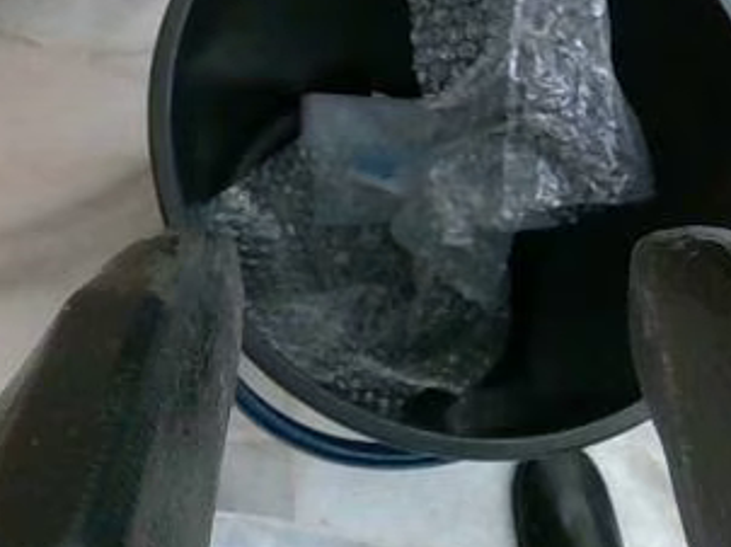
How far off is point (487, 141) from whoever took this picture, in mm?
515

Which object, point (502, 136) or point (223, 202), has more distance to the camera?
point (223, 202)

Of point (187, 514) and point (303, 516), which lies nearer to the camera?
point (187, 514)

